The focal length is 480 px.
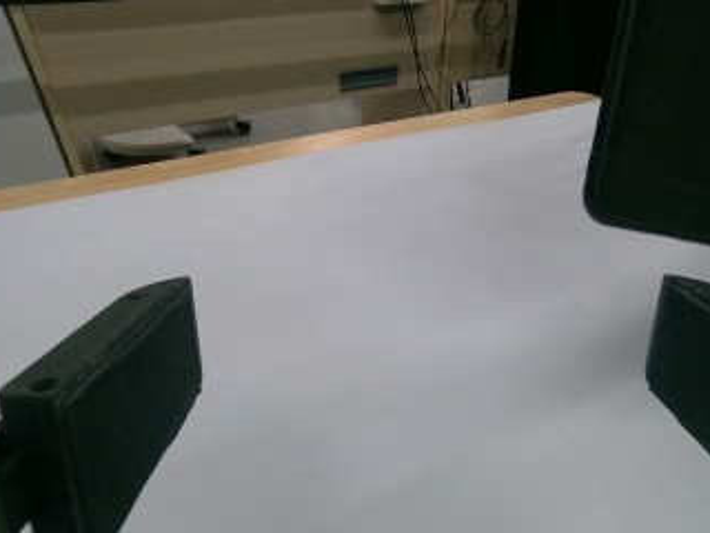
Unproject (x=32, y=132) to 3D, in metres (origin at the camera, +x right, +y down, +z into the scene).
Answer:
(-0.808, -0.337, 1.227)

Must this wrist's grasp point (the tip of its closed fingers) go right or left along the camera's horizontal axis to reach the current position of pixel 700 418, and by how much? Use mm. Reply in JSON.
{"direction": "right", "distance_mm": 46}

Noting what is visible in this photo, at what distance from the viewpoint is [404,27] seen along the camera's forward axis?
59.68 inches

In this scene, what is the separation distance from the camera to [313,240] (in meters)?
0.33

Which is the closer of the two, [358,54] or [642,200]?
[642,200]

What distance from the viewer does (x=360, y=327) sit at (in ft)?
0.85

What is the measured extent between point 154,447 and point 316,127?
7.462ft

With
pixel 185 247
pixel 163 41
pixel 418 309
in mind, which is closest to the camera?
pixel 418 309

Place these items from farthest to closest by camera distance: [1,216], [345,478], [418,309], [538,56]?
[538,56] → [1,216] → [418,309] → [345,478]

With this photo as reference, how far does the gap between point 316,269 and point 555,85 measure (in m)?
1.36

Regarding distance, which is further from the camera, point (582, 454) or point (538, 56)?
point (538, 56)

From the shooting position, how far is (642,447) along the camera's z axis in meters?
0.20

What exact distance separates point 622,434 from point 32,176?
4.852 ft

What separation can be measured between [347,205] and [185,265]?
12.8 centimetres

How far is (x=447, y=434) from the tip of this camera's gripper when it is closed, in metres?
0.11

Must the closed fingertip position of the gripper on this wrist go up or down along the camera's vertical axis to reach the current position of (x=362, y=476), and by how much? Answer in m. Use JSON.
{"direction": "down", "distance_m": 0.075}

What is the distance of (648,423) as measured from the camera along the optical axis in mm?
205

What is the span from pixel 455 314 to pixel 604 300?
3.48 inches

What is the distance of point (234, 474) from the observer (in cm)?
19.2

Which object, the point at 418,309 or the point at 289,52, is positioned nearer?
the point at 418,309

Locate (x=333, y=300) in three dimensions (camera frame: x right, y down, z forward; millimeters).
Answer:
(-12, 20, 278)

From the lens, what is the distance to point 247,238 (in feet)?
1.09

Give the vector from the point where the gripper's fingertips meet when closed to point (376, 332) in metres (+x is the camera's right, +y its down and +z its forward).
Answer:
(-0.002, 0.027, 0.143)

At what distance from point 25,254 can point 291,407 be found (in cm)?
22.7

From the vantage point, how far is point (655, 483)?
0.18m

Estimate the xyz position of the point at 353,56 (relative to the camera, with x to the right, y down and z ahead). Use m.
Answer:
(-0.002, -0.655, 1.502)

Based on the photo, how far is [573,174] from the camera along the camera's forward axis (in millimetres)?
409
